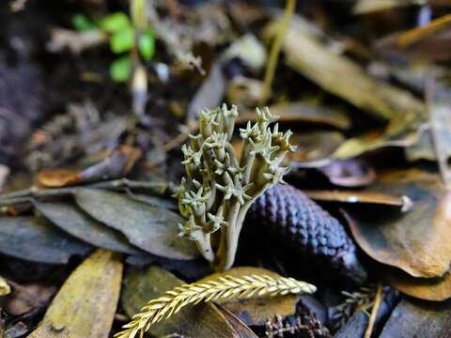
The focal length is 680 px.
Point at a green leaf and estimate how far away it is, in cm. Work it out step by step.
Pixel: (116, 23)
Edge pixels: (99, 24), (129, 21)
Size in pixels = sqrt((129 - 99)^2 + (24 - 21)^2) = 30 px
True size: about 1.3 cm
Distance from the camera = focal length * true size / size in pixels = 680 * 1.3 / 30 = 29.5 cm
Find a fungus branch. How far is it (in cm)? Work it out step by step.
Pixel: (226, 178)
Edge pixels: (202, 253), (256, 109)
Size in pixels = sqrt((256 - 202)^2 + (253 - 109)^2) = 154 px
True size: about 4.6 cm
Distance from the camera = focal length * true size / size in pixels = 680 * 4.6 / 154 = 20.3 cm
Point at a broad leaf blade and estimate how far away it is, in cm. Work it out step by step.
Pixel: (138, 222)
Edge pixels: (76, 191), (197, 253)
Size in pixels = sqrt((197 - 76)^2 + (253 - 191)^2) = 136 px
True size: about 4.5 cm
Distance from the camera = focal length * true size / size in pixels = 680 * 4.5 / 136 = 22.5 cm
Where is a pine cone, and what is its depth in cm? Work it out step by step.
Pixel: (306, 231)
Edge pixels: (258, 197), (365, 274)
Size in pixels = sqrt((365 - 258)^2 + (274 - 197)^2) = 132 px
True size: about 4.3 cm
Distance from the camera = focal length * true size / size in pixels = 680 * 4.3 / 132 = 22.2 cm
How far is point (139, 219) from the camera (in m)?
0.227
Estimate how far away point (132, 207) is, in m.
0.232
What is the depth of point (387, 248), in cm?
22.1
